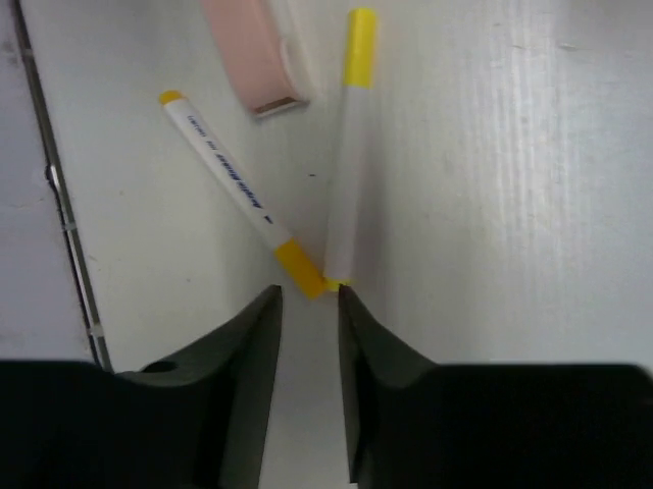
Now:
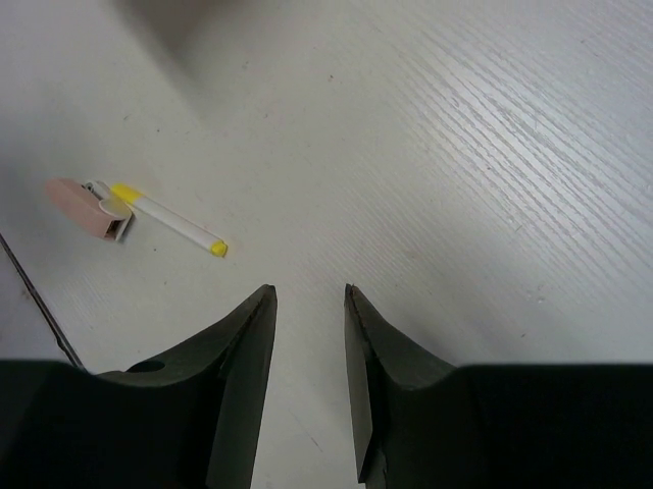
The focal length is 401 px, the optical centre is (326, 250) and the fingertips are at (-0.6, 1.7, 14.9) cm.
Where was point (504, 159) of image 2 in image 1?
out of view
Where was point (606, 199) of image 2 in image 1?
out of view
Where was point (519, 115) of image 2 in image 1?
out of view
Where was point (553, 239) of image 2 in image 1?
out of view
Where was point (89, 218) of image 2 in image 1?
[255, 69]
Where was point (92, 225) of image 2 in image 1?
[247, 80]
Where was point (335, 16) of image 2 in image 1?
out of view
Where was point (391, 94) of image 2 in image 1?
out of view
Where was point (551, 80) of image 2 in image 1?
out of view
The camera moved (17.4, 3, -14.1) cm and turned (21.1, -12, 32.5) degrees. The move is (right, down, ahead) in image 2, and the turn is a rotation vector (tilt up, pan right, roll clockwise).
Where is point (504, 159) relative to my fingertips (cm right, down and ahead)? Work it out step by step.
Match in image 1: out of view, so can't triangulate
Estimated depth ≈ 22.6 cm
Right of the camera = (x − centre x) × depth / focal length = (504 − 326) × 22.6 / 401 = 10.0 cm
Down from the camera = (y − centre y) × depth / focal length = (159 − 250) × 22.6 / 401 = -5.1 cm
Offset = (right, down, depth) − fingertips = (10.0, -5.1, 22.6) − (-0.6, 1.7, 14.9) = (10.6, -6.8, 7.7) cm
Would closing now pinch that exact spot? no
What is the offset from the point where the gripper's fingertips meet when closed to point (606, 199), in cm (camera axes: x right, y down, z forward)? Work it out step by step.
Match in image 1: out of view, so can't triangulate
Estimated depth ≈ 20.8 cm
Right of the camera ≈ 14.7 cm
Down from the camera ≈ -2.7 cm
Offset = (right, down, depth) − fingertips = (14.7, -2.7, 20.8) − (-0.6, 1.7, 14.9) = (15.3, -4.4, 5.9) cm
Would closing now pinch that exact spot? no
